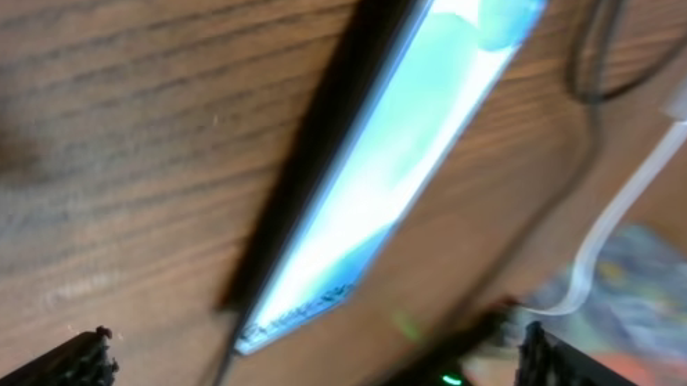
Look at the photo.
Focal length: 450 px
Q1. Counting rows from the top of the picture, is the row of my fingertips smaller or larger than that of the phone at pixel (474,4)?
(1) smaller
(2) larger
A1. 2

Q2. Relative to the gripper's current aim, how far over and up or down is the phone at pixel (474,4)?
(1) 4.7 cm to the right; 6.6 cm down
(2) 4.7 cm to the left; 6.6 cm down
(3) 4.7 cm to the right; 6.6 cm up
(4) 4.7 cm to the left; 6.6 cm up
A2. 3

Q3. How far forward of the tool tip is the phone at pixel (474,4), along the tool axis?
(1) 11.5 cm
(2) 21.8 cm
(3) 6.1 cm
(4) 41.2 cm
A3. 3

